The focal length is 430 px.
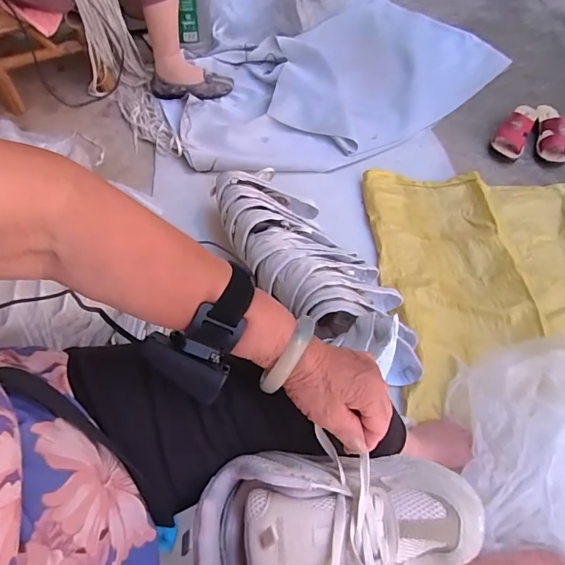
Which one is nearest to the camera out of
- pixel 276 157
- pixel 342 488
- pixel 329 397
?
pixel 329 397

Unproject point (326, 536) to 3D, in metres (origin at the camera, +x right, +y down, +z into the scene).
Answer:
(0.033, 0.192, 0.321)

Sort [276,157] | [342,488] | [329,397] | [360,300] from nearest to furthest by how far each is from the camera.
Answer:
[329,397]
[342,488]
[360,300]
[276,157]

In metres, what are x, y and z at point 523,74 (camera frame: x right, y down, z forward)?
(0.765, -0.658, 1.347)

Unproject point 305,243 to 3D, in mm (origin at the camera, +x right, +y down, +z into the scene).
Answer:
(45, -76, 829)

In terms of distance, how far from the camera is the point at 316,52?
1.257 meters

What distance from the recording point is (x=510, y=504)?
2.173 ft

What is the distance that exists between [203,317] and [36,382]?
0.450ft

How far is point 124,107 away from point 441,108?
2.969 ft

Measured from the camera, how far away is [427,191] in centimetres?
106.1

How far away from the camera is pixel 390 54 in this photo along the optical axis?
1.327 m

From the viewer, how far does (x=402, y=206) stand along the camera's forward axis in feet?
3.389

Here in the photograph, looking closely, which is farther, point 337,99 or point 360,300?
point 337,99

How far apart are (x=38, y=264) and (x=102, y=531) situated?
179 mm

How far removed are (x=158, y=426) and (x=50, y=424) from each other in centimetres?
9.6

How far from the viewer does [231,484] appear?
362mm

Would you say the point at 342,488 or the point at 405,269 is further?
the point at 405,269

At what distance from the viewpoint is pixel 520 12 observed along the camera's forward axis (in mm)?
1656

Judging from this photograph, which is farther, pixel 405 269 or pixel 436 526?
pixel 405 269

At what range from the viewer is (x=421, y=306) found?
87.7 centimetres

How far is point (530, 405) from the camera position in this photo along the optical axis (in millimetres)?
715

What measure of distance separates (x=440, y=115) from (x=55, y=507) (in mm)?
1294

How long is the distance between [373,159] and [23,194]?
995mm
